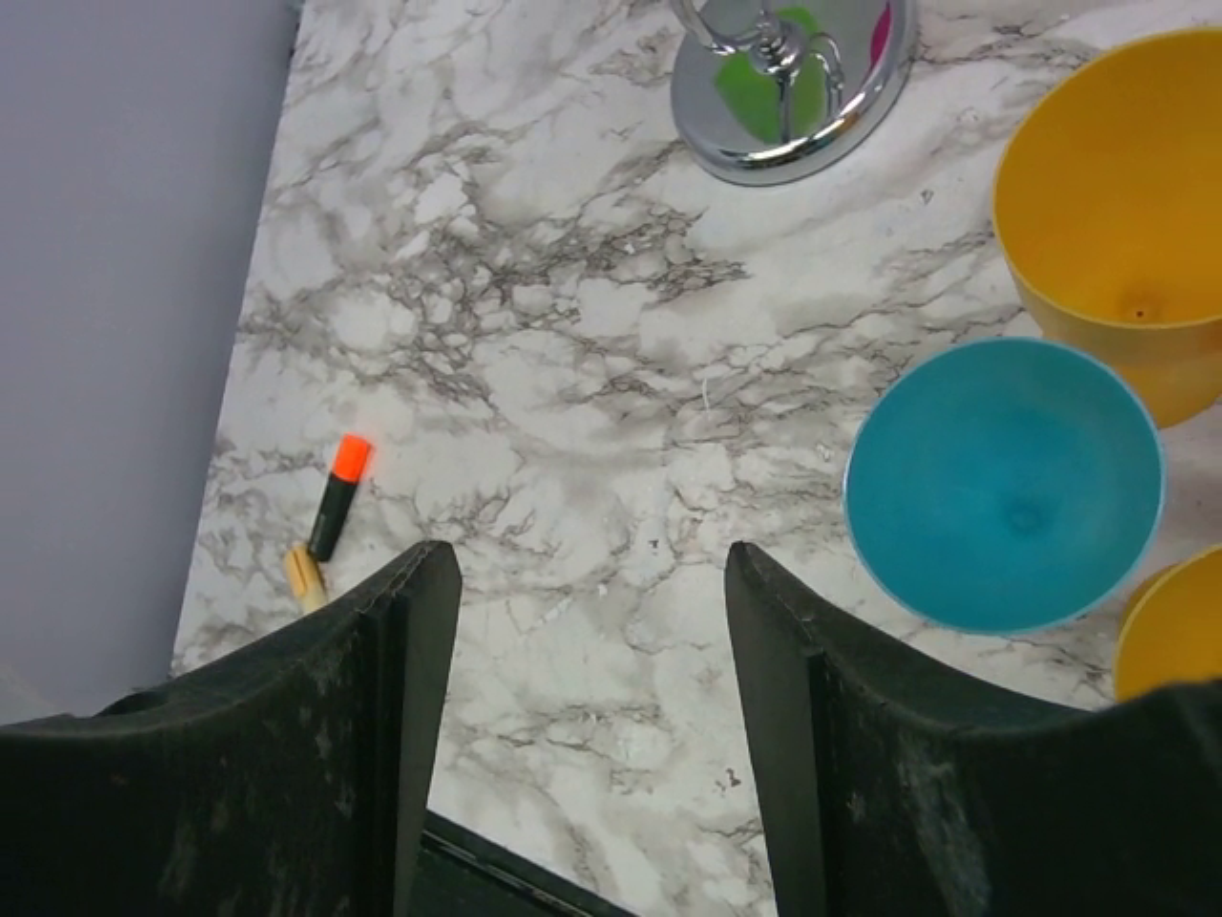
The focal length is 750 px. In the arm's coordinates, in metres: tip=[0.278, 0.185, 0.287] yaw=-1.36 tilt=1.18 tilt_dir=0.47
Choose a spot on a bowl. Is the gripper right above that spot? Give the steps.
Bowl: at (1041, 440)
Going straight down, the gripper lands at: (904, 606)
Gap right in the image ≈ 0.076 m
Gap up in the image ≈ 0.048 m
Image right, in the arm's axes = (cos(yaw), sin(yaw)) = (cos(-1.36), sin(-1.36)) = (0.209, -0.978)
Image up, in the arm's axes = (-sin(yaw), cos(yaw)) = (0.978, 0.209)
Move = gap right * image right + gap up * image up = 0.076 * (0.209, -0.978) + 0.048 * (0.978, 0.209) = (0.063, -0.064) m
Goal = tip + move = (0.278, 0.185) + (0.063, -0.064) = (0.341, 0.121) m
Distance to move = sqrt(0.063^2 + (-0.064)^2) = 0.090 m
Lined up (within 0.02 m)? 0.090 >= 0.02, so no
